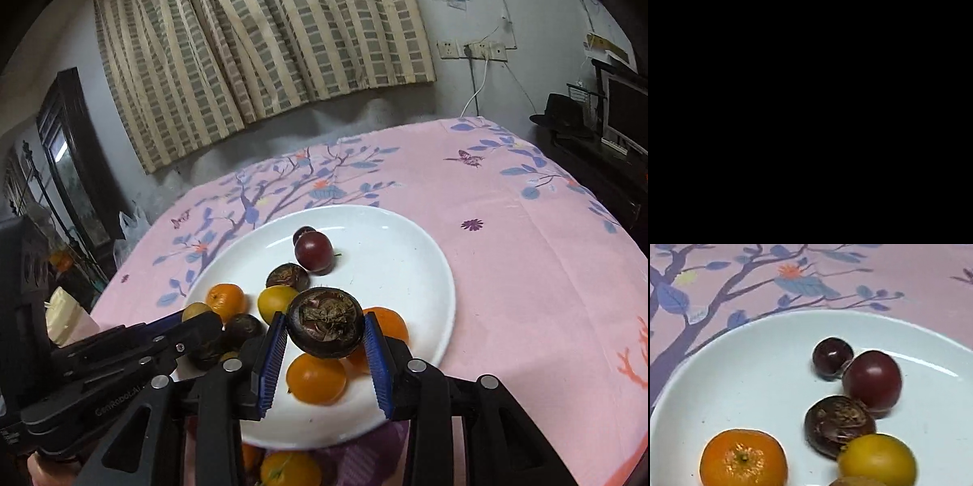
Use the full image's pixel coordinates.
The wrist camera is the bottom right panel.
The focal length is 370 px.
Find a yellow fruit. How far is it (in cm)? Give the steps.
Pixel: (877, 460)
Edges: (842, 450), (917, 472)
Apparent size = sqrt((917 - 842)^2 + (472 - 450)^2) = 78 px
Actual size: about 3.9 cm
Distance = focal length * actual size / apparent size = 370 * 3.9 / 78 = 18.5 cm
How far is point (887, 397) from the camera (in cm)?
23.0
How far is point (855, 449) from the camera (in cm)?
17.8
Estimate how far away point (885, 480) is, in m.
0.17
